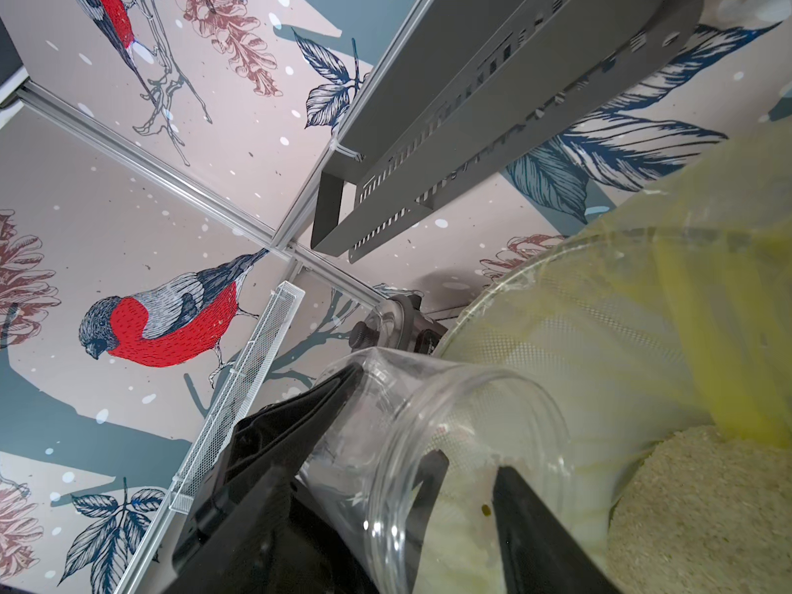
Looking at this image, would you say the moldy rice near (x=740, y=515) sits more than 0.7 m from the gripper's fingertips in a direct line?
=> no
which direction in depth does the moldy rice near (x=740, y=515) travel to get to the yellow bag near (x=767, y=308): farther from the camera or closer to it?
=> closer
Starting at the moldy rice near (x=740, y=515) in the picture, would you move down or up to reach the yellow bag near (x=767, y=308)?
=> up
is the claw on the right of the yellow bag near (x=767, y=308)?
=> no
